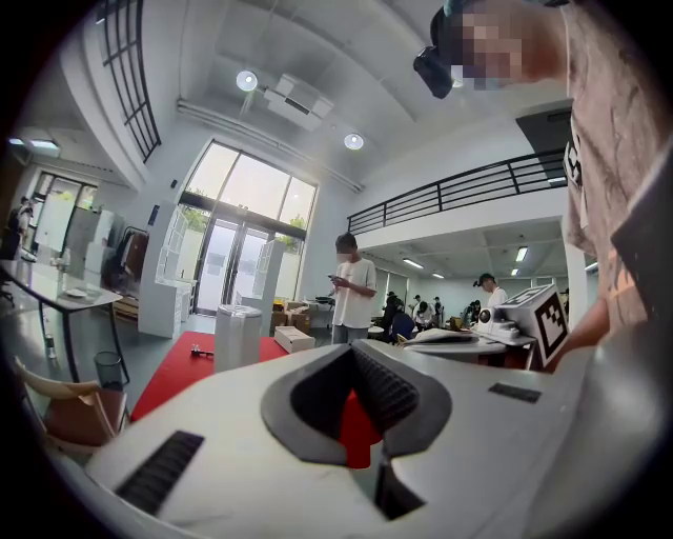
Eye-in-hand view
Measured in 3D, the distance from point column 427, row 179 to point column 464, row 290 is 4.18 meters.
Point column 403, row 236 lies at roughly 3.01 meters from the camera.
The nearer to the camera, of point column 427, row 179 and point column 404, row 325, is point column 404, row 325.
Measured from the camera, point column 412, row 230 is 2.86 meters away.
Seen from the camera, point column 464, row 290 lies at a depth of 4.85 meters.
Of point column 263, row 212 and point column 467, row 272, the camera is closer to point column 263, row 212.
A straight line from point column 404, row 325 to point column 403, row 236 would be 1.71 meters long.
